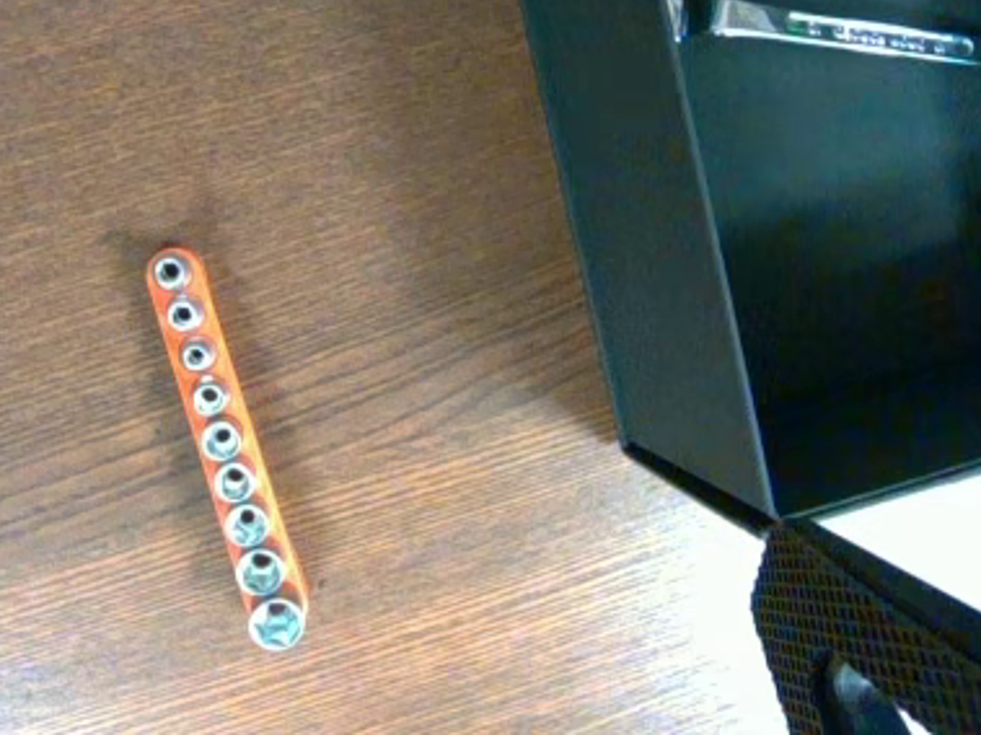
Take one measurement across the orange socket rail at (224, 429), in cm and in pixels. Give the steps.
True size ≈ 11.9 cm
Edge pixels: (171, 250), (288, 644)
Apparent size = √((288 - 171)² + (644 - 250)²) = 411 px
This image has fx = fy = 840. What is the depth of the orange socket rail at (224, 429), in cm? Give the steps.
Distance from the camera = focal length · true size / apparent size = 840 · 11.9 / 411 = 24.3 cm
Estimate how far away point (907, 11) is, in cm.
27.4
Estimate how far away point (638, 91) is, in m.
0.202
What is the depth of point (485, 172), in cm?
26.5
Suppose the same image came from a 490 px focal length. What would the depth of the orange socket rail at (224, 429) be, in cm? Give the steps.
Distance from the camera = focal length · true size / apparent size = 490 · 11.9 / 411 = 14.2 cm
